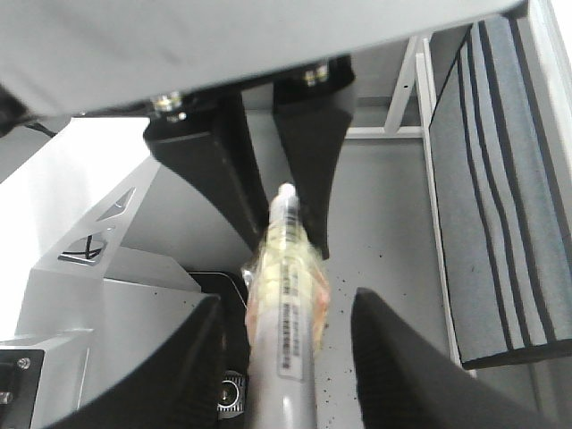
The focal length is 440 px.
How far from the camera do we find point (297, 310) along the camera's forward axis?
0.11 metres

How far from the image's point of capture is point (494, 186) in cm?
47.8

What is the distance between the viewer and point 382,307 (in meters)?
0.10

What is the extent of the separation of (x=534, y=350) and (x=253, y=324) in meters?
0.39

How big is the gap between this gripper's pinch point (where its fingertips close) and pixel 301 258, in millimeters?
21

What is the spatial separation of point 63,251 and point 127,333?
0.17 m

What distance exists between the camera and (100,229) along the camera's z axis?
491 mm

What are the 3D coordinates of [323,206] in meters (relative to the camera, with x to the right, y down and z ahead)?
(0.011, 0.001, 0.142)

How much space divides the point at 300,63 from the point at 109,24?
0.098 ft

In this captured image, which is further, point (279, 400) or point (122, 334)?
point (122, 334)

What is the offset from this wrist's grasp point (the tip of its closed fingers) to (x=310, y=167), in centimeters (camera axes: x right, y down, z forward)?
(0.5, -4.3, 1.3)

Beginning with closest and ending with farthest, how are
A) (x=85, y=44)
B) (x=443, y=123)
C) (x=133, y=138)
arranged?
(x=85, y=44) < (x=133, y=138) < (x=443, y=123)

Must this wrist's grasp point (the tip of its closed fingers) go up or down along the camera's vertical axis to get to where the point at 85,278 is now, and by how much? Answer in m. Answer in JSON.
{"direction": "down", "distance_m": 0.059}

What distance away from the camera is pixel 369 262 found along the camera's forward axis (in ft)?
3.59

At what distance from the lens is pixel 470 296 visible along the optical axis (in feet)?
1.80

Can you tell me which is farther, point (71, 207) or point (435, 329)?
point (435, 329)

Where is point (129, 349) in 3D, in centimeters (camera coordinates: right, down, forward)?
(-21.9, 19.7, 60.3)

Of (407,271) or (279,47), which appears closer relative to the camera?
(279,47)

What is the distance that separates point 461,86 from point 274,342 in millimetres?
565

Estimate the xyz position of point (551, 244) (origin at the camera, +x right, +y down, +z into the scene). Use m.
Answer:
(0.228, 0.034, 0.384)

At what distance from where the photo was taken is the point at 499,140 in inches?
18.58

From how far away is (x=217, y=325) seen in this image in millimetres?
100

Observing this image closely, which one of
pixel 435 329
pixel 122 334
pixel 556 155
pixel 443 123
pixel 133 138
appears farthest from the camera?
pixel 435 329

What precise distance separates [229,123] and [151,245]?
107.0cm

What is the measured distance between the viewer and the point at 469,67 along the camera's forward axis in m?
0.56

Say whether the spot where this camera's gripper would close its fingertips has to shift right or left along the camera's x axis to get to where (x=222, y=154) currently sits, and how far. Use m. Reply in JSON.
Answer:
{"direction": "left", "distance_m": 0.019}

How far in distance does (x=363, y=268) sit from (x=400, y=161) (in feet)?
1.05
